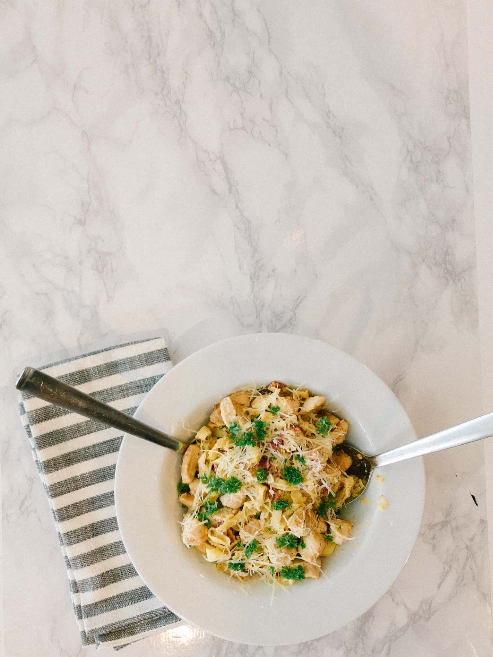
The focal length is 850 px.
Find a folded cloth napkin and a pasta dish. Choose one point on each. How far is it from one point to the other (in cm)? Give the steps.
Folded cloth napkin: at (93, 490), depth ≈ 76.5 cm
Pasta dish: at (268, 485), depth ≈ 70.0 cm
Gap in the image plane ≈ 15.7 cm
Depth gap = 76.5 - 70.0 = 6.5 cm
Straight-line distance = √(gap in the image plane² + depth gap²) = √(15.7² + 6.5²) = 17.0 cm
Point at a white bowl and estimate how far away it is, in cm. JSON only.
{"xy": [349, 559], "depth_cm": 70.7}
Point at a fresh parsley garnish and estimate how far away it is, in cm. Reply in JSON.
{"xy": [222, 484], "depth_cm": 69.1}
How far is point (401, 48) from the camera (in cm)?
82.3
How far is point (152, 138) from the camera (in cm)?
80.6
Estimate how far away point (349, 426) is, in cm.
72.6
